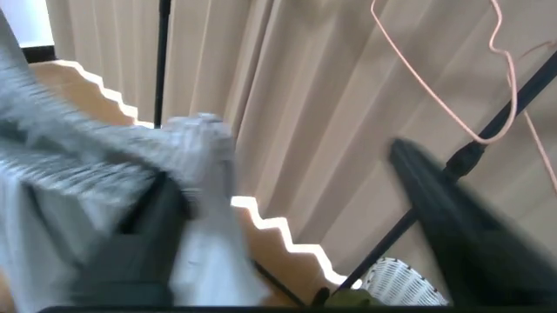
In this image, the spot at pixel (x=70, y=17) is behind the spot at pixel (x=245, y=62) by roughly 282 mm.
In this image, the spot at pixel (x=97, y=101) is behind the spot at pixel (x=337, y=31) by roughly 690 mm.
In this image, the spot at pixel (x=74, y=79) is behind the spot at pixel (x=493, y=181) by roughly 683 mm.
